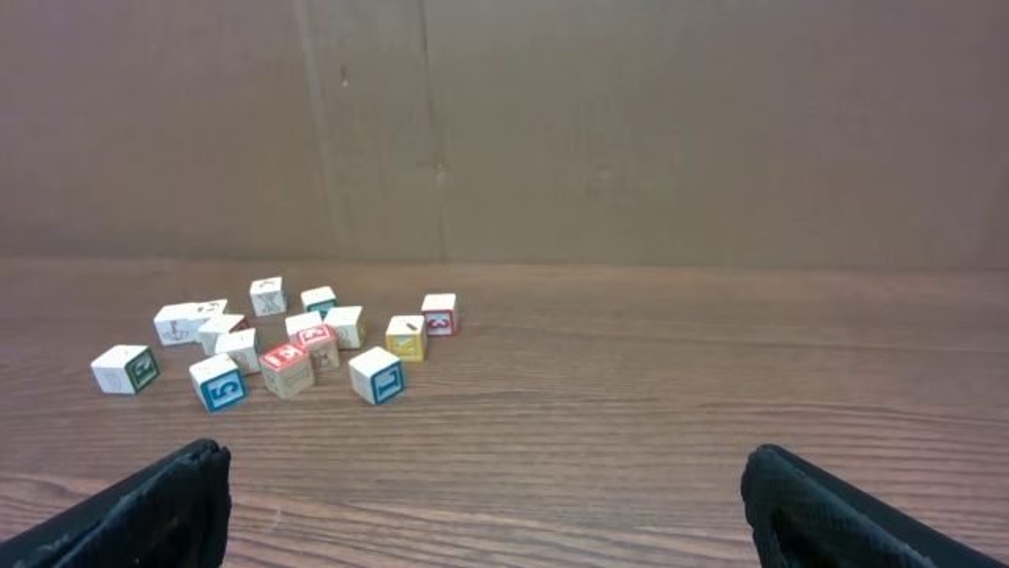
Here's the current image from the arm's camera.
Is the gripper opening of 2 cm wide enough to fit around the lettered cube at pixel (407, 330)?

no

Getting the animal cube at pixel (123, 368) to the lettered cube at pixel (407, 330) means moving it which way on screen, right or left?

right

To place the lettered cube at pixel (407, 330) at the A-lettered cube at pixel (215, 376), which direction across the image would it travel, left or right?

left

